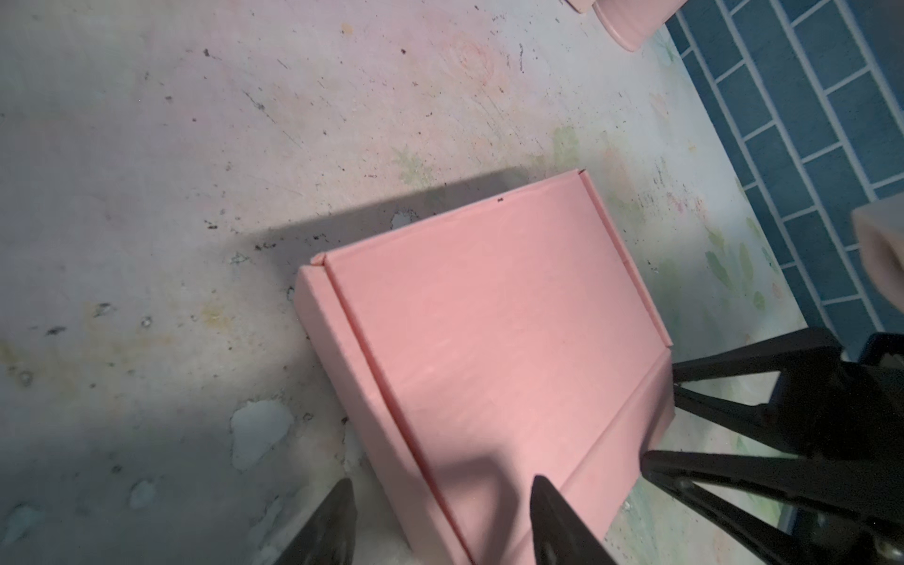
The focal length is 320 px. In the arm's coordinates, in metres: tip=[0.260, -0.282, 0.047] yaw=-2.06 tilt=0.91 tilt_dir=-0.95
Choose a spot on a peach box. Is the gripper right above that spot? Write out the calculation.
Peach box: at (485, 326)
Spot straight below the gripper: (437, 492)
Error right in the picture ~ 0.018 m
Error up in the picture ~ 0.049 m
Picture right, in the arm's axes = (cos(yaw), sin(yaw)) = (cos(-2.06), sin(-2.06)) = (-0.470, -0.883)
Picture up, in the arm's axes = (-sin(yaw), cos(yaw)) = (0.883, -0.470)
Move = error right * picture right + error up * picture up = 0.018 * (-0.470, -0.883) + 0.049 * (0.883, -0.470) = (0.035, -0.039) m
New position = tip + move = (0.260, -0.282) + (0.035, -0.039) = (0.295, -0.321) m
Distance to move = sqrt(0.035**2 + (-0.039)**2) = 0.052 m
Lined up (within 0.02 m)? 0.052 >= 0.02, so no
